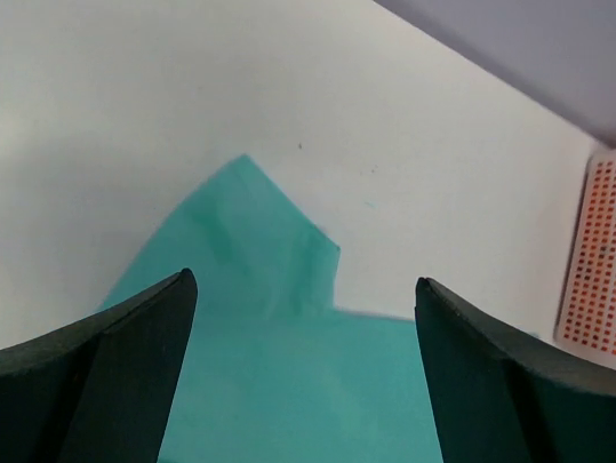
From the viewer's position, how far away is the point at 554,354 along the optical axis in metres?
0.084

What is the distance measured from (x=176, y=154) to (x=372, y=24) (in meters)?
0.213

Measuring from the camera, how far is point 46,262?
288 mm

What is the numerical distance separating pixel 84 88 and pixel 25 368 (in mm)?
262

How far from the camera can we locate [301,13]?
0.359m

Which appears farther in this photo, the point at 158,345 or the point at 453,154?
the point at 453,154

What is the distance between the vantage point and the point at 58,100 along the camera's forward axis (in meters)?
0.281

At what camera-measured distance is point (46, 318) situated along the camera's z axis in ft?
0.959

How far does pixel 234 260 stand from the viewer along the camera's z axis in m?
0.354

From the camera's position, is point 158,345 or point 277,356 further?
point 277,356

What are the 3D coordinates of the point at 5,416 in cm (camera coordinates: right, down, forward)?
(-4.2, 2.6, 6.3)

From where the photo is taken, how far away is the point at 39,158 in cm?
27.9

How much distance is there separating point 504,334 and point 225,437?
33.0 cm

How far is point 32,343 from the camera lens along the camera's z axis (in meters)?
0.089

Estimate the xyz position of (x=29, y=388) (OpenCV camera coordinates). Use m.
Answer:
(-0.042, 0.023, 0.067)

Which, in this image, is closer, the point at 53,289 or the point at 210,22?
the point at 53,289

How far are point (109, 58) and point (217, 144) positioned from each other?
0.090m

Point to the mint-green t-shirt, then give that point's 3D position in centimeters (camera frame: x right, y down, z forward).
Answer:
[301, 412], at (-0.6, 16.4, 40.5)
